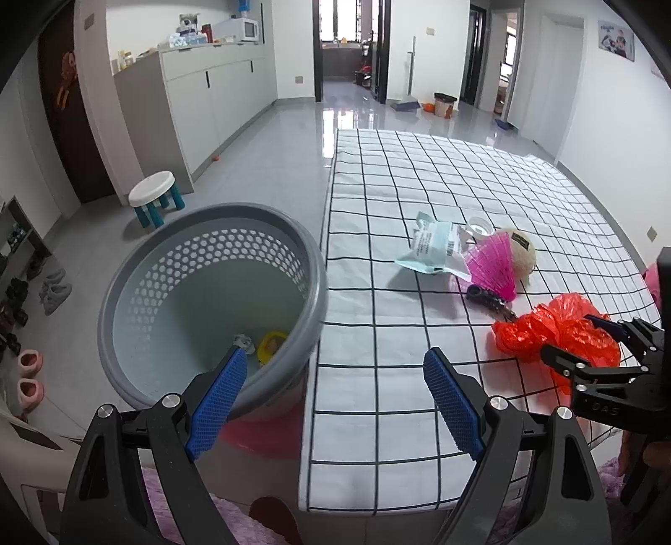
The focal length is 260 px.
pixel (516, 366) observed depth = 0.188 m.
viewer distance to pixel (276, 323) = 0.451 m.
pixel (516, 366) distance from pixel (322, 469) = 0.191 m.
